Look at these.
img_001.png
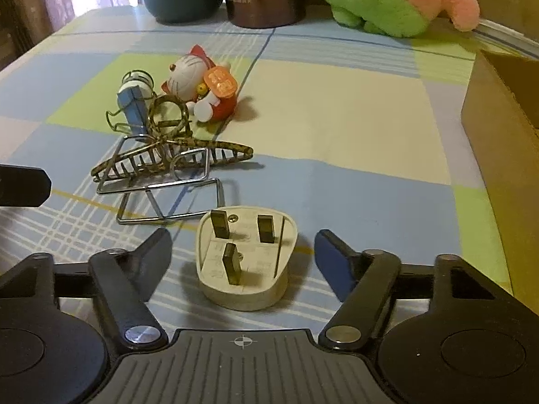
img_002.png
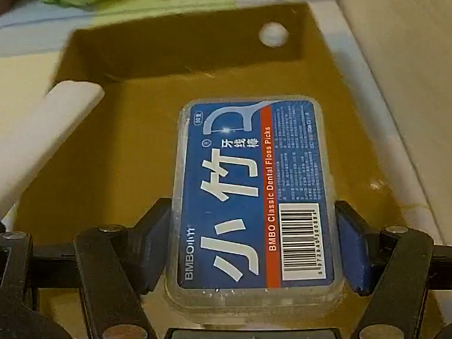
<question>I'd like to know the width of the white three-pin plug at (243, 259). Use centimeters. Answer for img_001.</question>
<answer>approx. 4.5 centimeters</answer>
